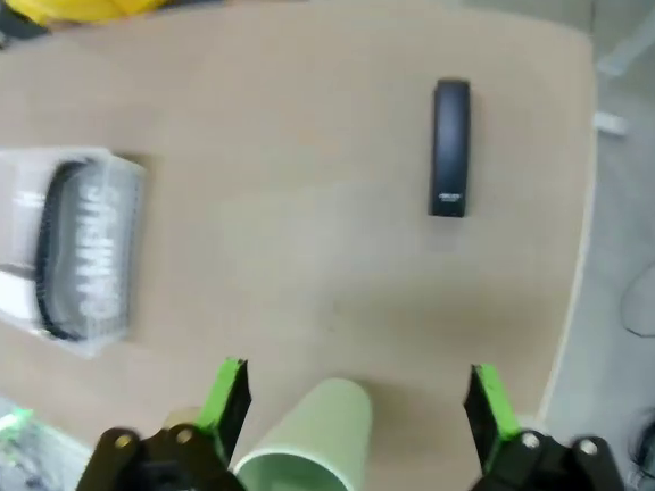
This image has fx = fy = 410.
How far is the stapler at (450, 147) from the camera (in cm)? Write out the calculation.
True size ≈ 3.0 cm
Edges: (432, 147), (469, 148)
Size in the image = √((469 − 432)² + (148 − 147)²) = 37 px
Distance from the camera = focal length × true size / size in the image = 410 × 3.0 / 37 = 33.2 cm
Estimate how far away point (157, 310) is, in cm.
42.7
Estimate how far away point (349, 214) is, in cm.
38.0
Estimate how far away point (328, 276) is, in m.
0.386
